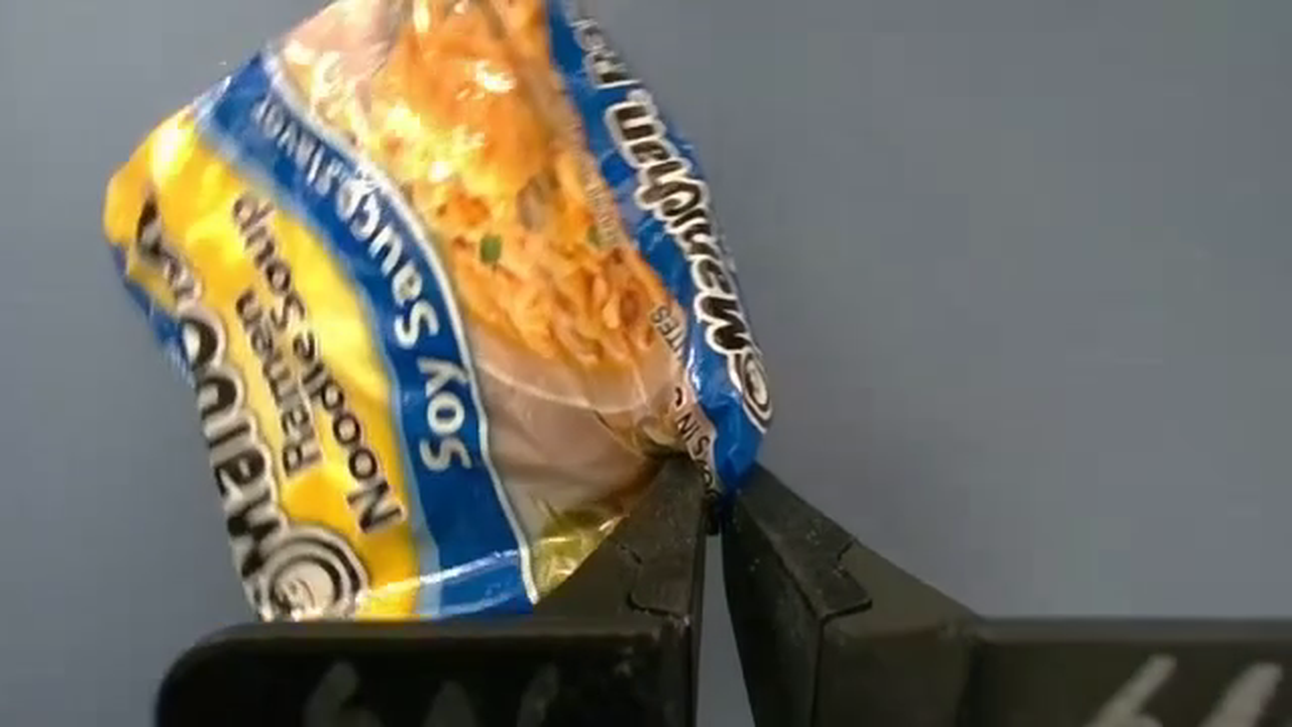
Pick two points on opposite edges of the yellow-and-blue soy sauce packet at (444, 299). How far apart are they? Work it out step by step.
Real size ~ 9.7 cm
Edge pixels: (196, 396), (709, 196)
Size in the image = sqrt((709 - 196)**2 + (396 - 196)**2) = 551 px
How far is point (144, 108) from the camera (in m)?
0.157
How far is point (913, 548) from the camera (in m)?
0.143
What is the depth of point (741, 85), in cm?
15.8
